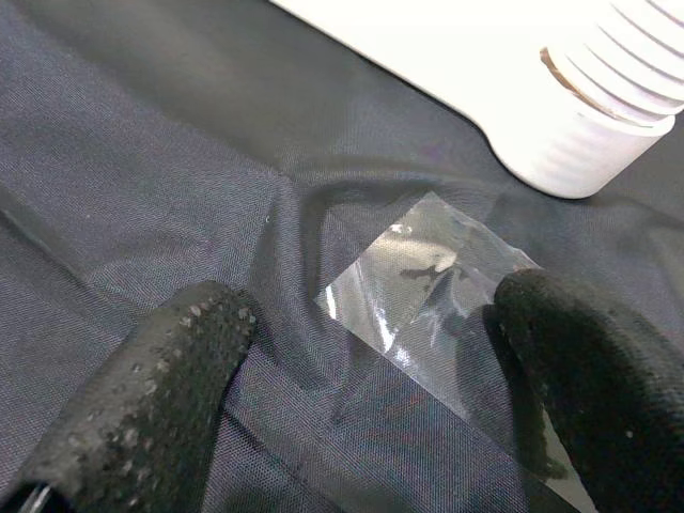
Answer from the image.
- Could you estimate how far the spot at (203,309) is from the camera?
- Depth: 3 in.
